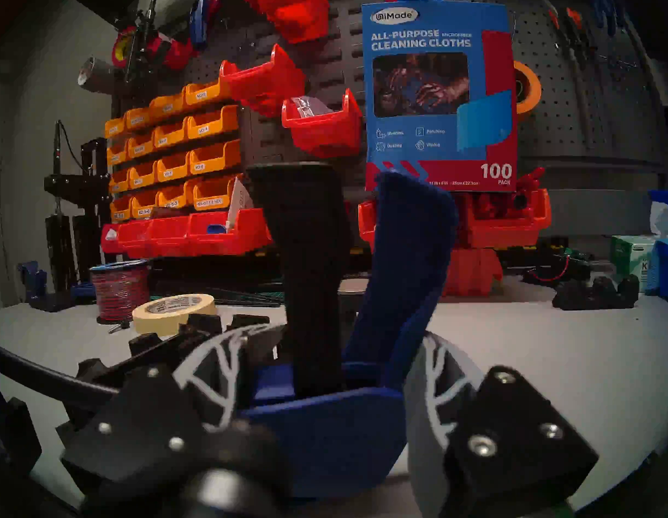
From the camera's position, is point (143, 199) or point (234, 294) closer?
point (234, 294)

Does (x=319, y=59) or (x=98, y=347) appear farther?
(x=319, y=59)

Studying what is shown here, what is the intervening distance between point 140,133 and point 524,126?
34.12 inches

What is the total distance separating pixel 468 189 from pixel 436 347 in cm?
26.8

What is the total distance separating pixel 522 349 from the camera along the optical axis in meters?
0.230

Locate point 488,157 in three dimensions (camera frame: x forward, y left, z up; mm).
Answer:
(290, -180, 117)

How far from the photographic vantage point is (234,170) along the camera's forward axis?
58.4 cm

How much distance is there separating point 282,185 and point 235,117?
583mm

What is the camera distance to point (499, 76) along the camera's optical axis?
265 millimetres

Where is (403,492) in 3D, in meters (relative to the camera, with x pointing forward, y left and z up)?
(0.114, -0.034, -0.114)

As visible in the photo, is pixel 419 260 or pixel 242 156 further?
pixel 242 156

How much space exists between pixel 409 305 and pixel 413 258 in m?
0.017

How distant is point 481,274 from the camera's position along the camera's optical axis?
14.74 inches

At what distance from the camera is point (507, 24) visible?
9.66 inches

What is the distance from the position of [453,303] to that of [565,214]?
0.278 m

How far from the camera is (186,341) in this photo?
0.170m

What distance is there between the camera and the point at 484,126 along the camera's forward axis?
0.283 meters

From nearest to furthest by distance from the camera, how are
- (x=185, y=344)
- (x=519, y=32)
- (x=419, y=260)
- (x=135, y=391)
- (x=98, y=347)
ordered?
1. (x=135, y=391)
2. (x=419, y=260)
3. (x=185, y=344)
4. (x=98, y=347)
5. (x=519, y=32)

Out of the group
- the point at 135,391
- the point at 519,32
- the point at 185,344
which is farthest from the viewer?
the point at 519,32

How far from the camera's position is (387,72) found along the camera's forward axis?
11.44 inches

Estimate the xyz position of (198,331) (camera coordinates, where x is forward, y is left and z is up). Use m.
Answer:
(0.194, 0.103, -0.055)

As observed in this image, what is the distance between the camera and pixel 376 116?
307mm

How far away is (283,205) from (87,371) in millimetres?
161
